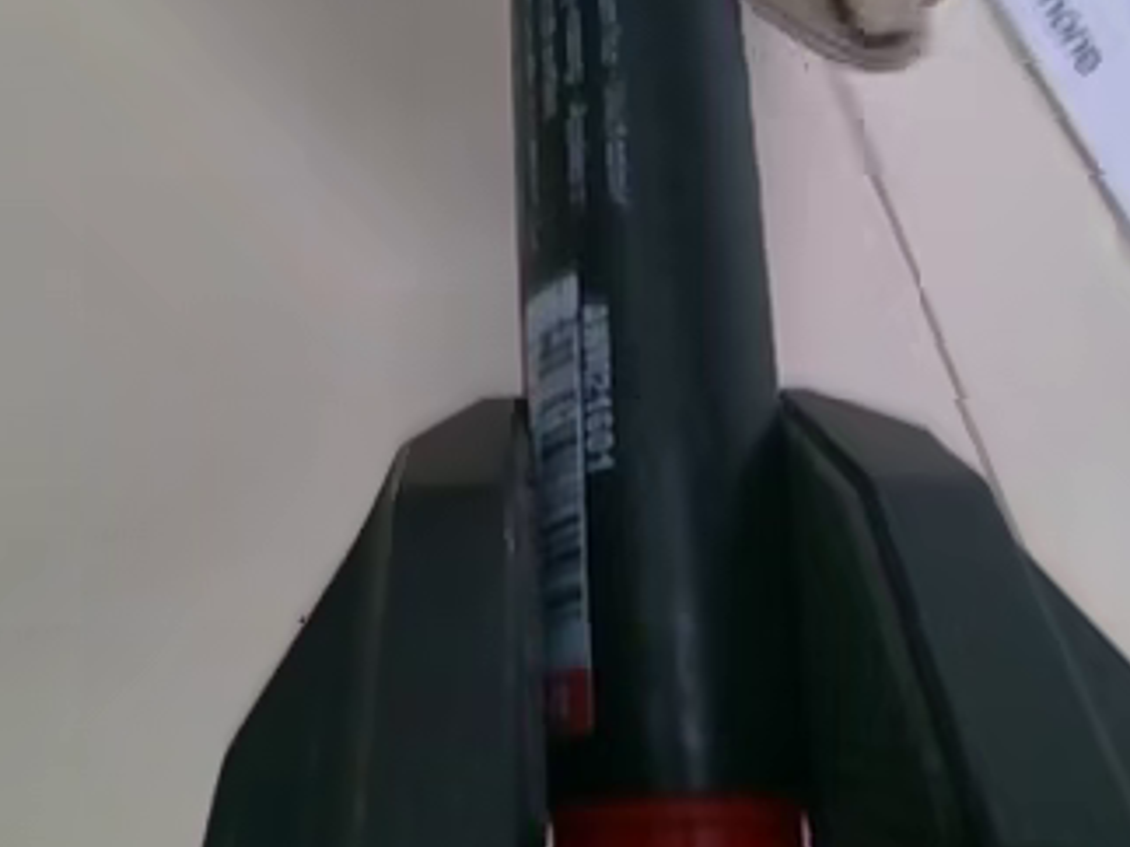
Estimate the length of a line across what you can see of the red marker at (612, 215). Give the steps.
Physical span: about 1.7 cm
Endpoints: (520, 221), (758, 206)
Apparent span = sqrt((758 - 520)^2 + (221 - 206)^2) = 238 px
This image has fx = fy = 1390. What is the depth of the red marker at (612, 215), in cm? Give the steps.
Depth = focal length * physical span / apparent span = 1390 * 1.7 / 238 = 9.9 cm
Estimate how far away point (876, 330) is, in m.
0.26
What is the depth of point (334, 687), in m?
0.07
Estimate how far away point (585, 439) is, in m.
0.09
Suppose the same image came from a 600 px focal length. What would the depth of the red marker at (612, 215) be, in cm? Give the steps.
Depth = focal length * physical span / apparent span = 600 * 1.7 / 238 = 4.3 cm
